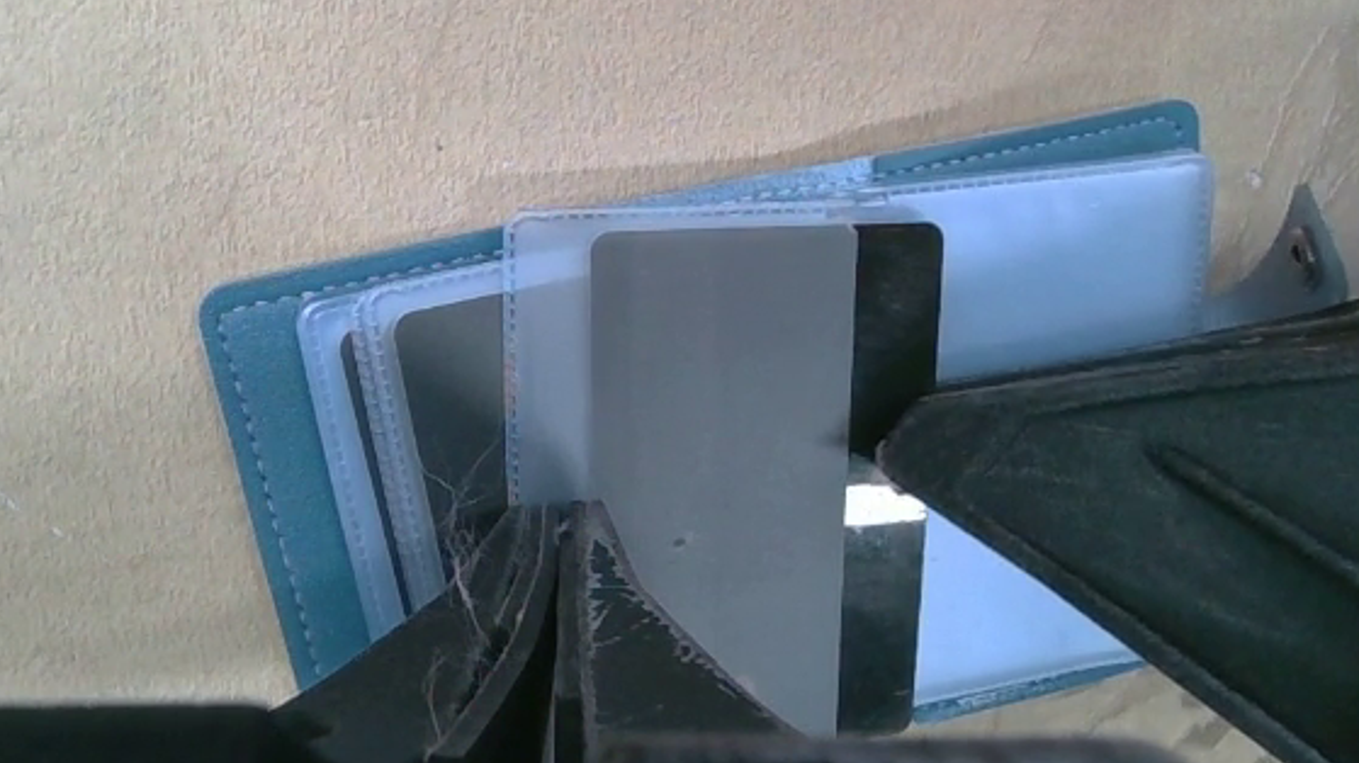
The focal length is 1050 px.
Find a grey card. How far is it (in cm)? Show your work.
Pixel: (723, 304)
Edge pixels: (591, 479), (844, 479)
Size in the image = 844 - 591 = 253 px
Actual size ~ 4.0 cm
Depth = focal length * actual size / size in the image = 1050 * 4.0 / 253 = 16.6 cm
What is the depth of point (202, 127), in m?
0.135
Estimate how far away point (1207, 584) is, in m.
0.136
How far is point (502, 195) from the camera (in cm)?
15.0
